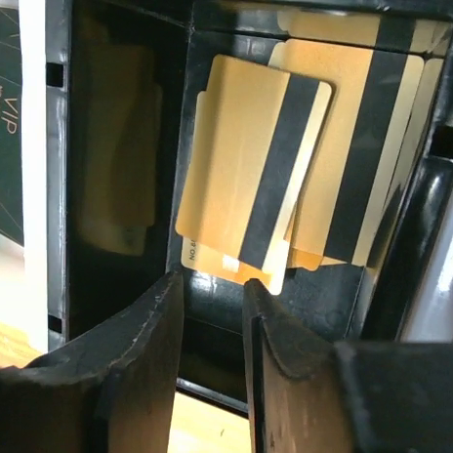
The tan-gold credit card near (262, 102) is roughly 2.0 inches across.
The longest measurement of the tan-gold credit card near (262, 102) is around 3.3 inches.
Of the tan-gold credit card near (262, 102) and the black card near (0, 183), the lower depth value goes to the tan-gold credit card.
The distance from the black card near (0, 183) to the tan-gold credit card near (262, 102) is 5.9 inches.
